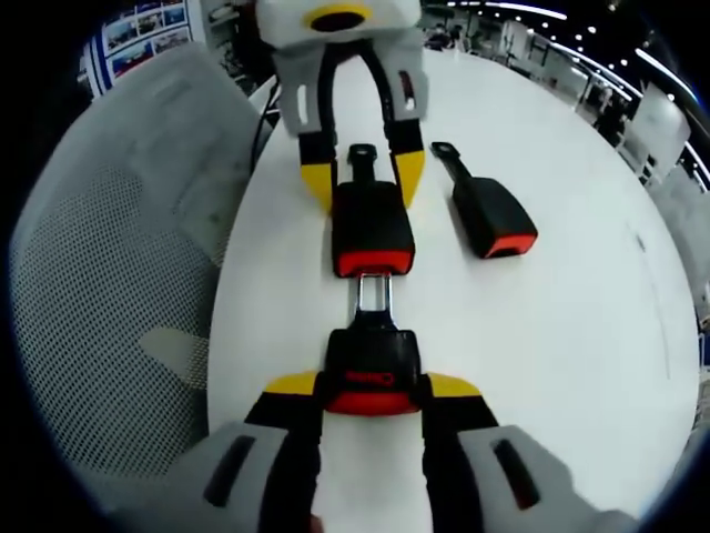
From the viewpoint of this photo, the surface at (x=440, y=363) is 13 centimeters away.
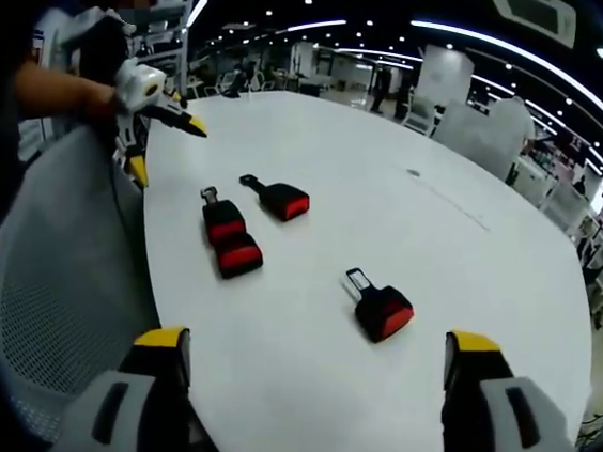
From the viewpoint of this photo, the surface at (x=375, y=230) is 34 centimeters away.
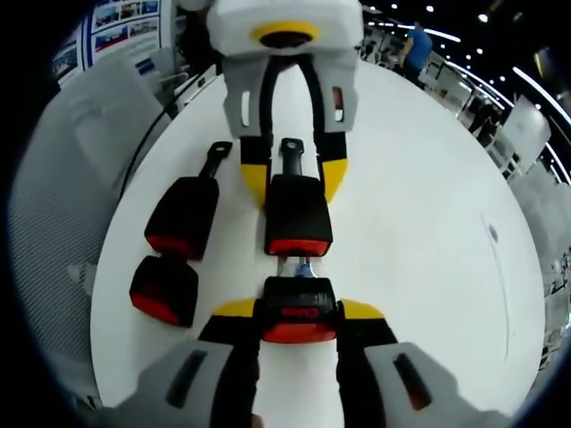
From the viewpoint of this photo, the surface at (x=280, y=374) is 10 centimeters away.
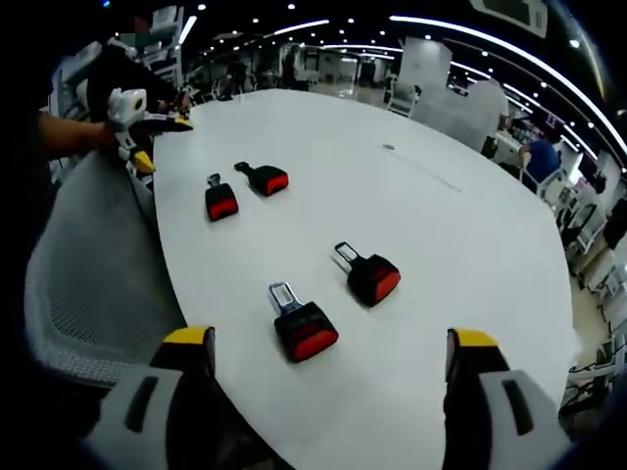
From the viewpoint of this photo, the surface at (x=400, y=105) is 255 centimeters away.
